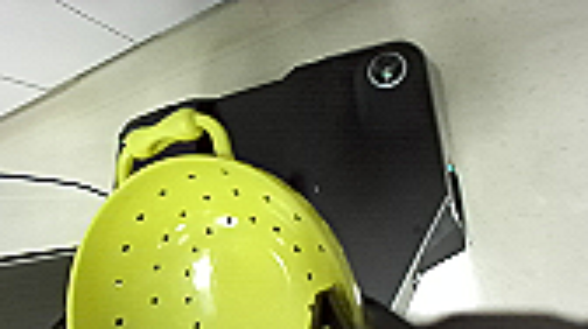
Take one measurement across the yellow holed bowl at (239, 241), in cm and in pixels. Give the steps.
Actual size: about 11.1 cm
Endpoints: (85, 241), (334, 241)
Apparent size = 334 - 85 = 249 px
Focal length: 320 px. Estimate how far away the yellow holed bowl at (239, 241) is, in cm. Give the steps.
Depth = focal length * actual size / apparent size = 320 * 11.1 / 249 = 14.3 cm
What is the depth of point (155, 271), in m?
0.153
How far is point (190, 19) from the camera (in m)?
1.009
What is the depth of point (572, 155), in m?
0.587
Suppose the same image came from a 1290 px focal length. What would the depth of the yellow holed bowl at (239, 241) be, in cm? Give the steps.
Depth = focal length * actual size / apparent size = 1290 * 11.1 / 249 = 57.5 cm
